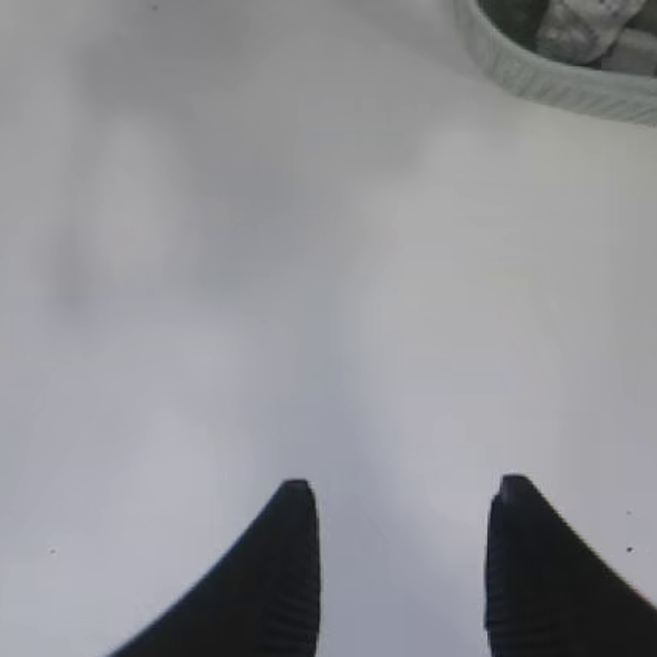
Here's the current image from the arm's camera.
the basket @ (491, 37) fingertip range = 5.6 in.
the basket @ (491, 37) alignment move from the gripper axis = Right by 1.1 in, then up by 2.5 in.
